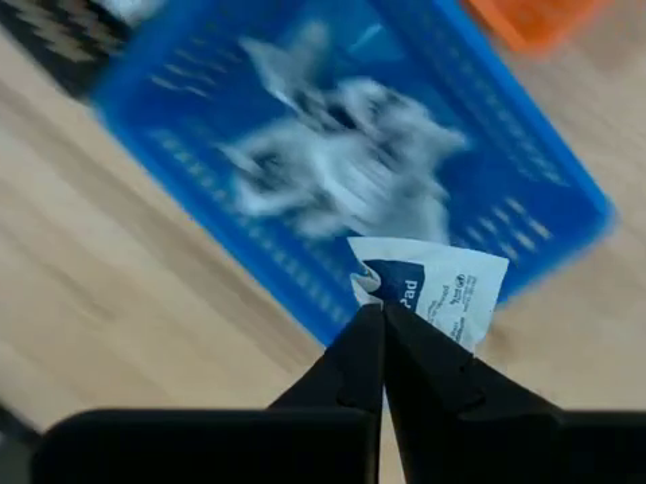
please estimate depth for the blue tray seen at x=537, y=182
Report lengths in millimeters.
171 millimeters

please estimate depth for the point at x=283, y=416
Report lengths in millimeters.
34 millimeters

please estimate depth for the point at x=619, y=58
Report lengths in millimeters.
178 millimeters

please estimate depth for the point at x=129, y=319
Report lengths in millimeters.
249 millimeters

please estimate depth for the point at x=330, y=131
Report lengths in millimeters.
187 millimeters

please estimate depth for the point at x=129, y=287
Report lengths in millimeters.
242 millimeters

